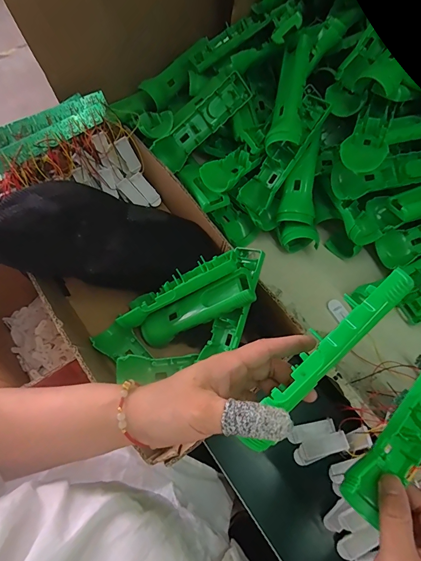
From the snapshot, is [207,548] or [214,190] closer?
[207,548]

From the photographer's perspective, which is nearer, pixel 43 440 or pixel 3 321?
pixel 43 440

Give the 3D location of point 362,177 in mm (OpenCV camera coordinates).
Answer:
(196, -132, 440)

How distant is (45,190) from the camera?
431mm

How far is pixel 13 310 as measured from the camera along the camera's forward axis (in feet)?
3.29

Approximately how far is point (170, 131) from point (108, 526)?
45.2 cm

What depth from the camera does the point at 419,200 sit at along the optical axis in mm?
413

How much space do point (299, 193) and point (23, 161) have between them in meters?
0.36

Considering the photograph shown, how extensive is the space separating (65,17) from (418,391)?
611 mm

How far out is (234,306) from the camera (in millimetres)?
389

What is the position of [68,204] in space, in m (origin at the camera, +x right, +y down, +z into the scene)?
(-0.175, -0.094, 0.424)

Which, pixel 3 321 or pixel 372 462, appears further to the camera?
pixel 3 321

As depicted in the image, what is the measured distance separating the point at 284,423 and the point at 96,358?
0.27m

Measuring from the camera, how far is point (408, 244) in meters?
0.46

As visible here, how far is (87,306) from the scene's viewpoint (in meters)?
0.48

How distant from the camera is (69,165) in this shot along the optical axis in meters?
0.48

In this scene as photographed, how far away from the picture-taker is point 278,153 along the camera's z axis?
0.46 meters

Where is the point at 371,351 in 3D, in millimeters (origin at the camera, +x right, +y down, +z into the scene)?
(210, 92, 445)

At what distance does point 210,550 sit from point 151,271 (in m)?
0.30

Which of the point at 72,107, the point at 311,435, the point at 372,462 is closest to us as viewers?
the point at 372,462

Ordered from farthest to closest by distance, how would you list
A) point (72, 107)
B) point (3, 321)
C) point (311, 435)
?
point (3, 321) > point (72, 107) > point (311, 435)

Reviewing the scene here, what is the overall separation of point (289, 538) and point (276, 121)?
55.7 cm

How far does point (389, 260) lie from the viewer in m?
0.46
